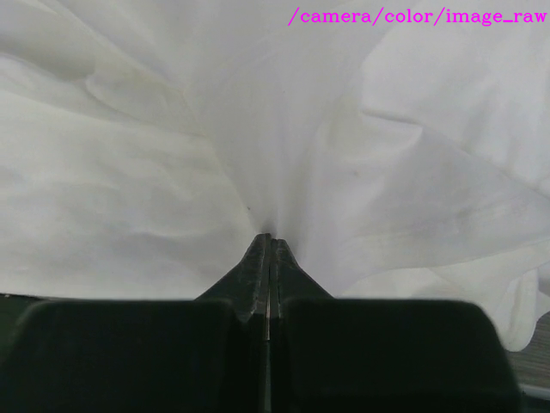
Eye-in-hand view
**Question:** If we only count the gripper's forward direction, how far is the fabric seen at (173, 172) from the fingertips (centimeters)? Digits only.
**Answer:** 3.4

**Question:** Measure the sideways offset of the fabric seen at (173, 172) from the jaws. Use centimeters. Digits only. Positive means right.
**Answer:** -4.7

